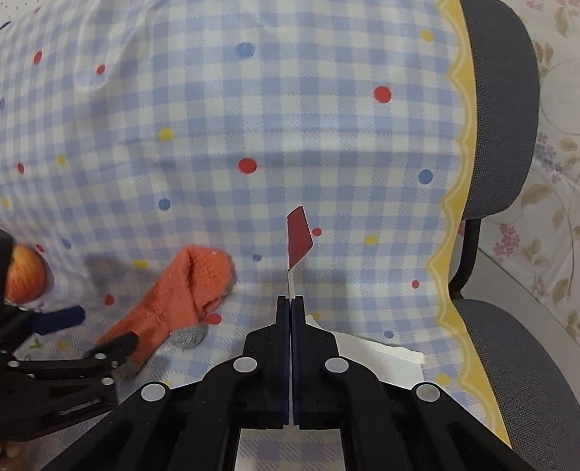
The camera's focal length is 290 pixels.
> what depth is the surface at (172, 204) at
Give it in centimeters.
25.3
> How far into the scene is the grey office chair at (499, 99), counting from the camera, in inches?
8.2
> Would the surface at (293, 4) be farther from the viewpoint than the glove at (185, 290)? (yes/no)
no
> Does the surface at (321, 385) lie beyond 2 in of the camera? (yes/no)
yes
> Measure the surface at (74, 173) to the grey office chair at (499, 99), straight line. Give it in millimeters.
407
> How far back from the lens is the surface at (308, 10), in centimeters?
19.1
